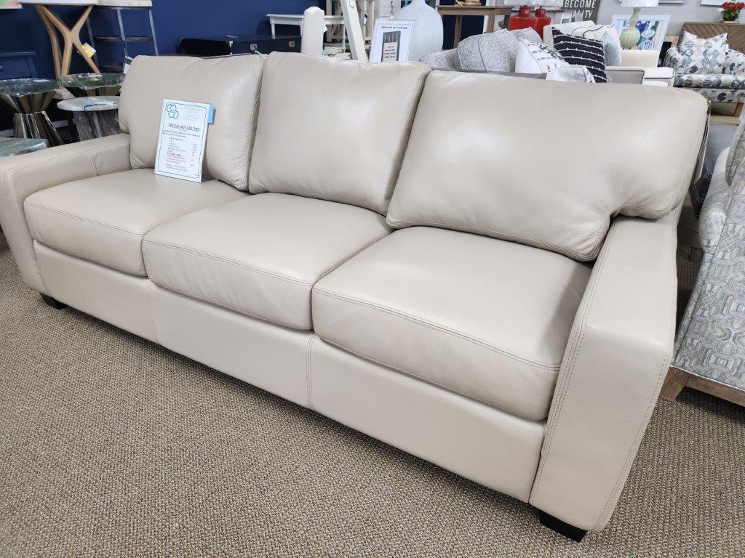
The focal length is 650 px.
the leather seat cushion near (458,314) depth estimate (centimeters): 152.7
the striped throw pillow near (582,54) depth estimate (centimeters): 330.9
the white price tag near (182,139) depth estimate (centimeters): 227.1
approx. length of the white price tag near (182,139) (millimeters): 272
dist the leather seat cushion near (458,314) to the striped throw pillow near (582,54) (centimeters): 233.8
